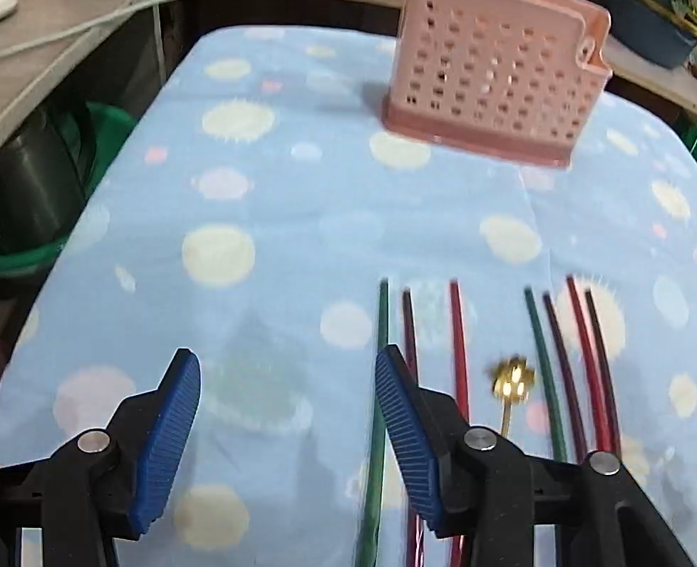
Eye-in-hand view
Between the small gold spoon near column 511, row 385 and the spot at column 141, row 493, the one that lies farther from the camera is the small gold spoon near column 511, row 385.
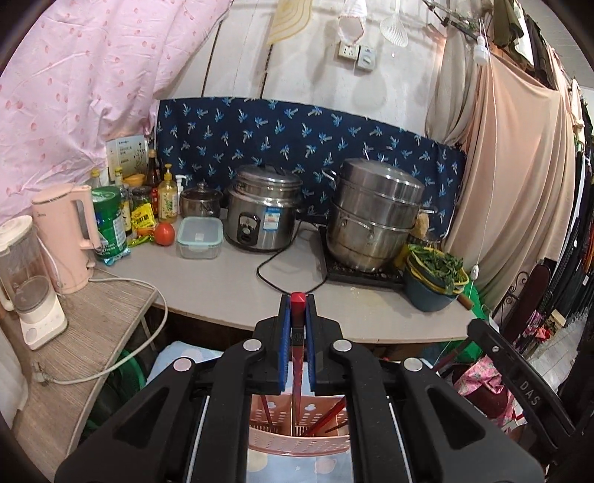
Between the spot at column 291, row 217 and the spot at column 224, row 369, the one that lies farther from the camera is the spot at column 291, row 217.
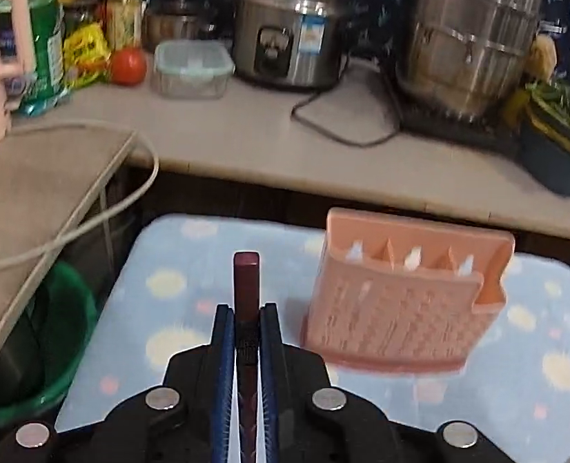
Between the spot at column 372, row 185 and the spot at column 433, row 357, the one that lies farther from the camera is the spot at column 372, row 185.
